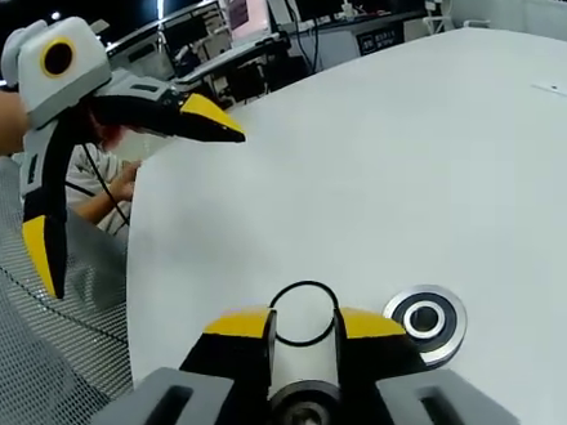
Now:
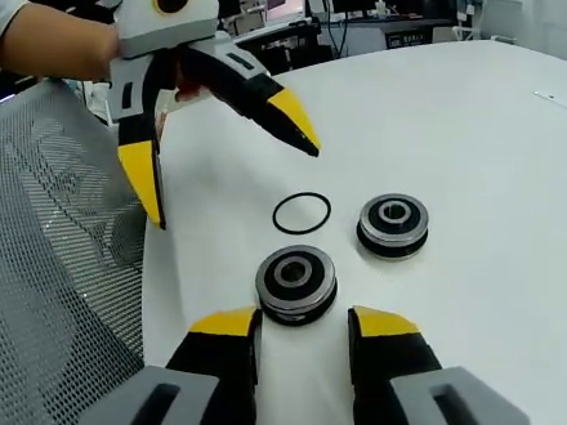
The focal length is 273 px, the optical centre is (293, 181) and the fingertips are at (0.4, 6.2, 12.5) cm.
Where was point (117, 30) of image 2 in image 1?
[23, 104]
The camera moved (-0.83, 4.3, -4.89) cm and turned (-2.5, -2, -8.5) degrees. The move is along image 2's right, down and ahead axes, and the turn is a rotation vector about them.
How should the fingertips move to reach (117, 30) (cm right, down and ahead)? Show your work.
In image 1: (23, 104)
Lens distortion: too large to triangulate
Depth by eye ≈ 13.7 cm
Right of the camera ≈ -12.1 cm
Down from the camera ≈ -10.4 cm
Offset = (right, down, depth) - fingertips = (-12.1, -10.4, 13.7) - (0.4, 6.2, 12.5) = (-12.5, -16.6, 1.2) cm
Between the fingers? no
